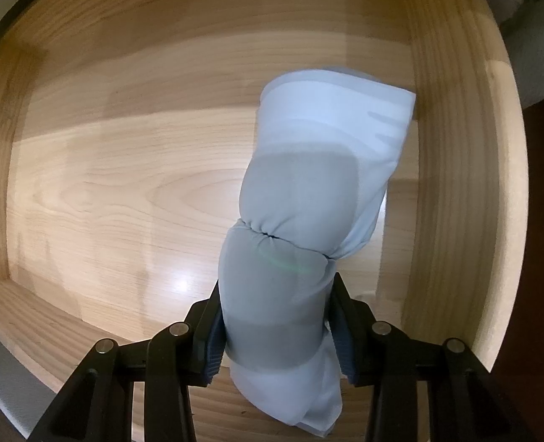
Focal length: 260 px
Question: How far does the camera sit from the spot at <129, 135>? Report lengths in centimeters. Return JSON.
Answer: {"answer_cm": 12.9}

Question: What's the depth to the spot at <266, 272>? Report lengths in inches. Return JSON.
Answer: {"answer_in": 3.3}

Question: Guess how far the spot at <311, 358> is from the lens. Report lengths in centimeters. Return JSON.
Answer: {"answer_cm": 9.0}

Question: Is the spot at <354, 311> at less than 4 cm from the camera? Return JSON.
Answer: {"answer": false}

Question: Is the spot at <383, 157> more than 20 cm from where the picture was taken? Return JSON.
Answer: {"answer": false}

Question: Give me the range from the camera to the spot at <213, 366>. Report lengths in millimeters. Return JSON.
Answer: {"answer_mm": 69}

